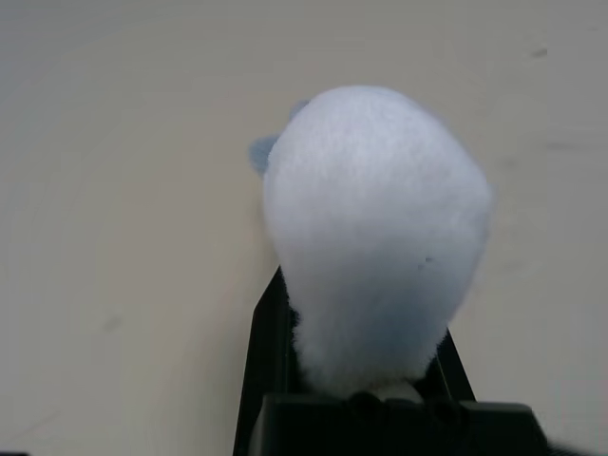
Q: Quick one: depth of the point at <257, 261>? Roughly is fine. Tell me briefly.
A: Somewhere near 19 centimeters.
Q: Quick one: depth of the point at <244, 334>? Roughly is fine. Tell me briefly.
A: Somewhere near 17 centimeters.
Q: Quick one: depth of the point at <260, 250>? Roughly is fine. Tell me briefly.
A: Somewhere near 19 centimeters.
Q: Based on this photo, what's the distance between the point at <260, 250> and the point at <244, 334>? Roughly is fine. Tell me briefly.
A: Looks like 4 centimeters.
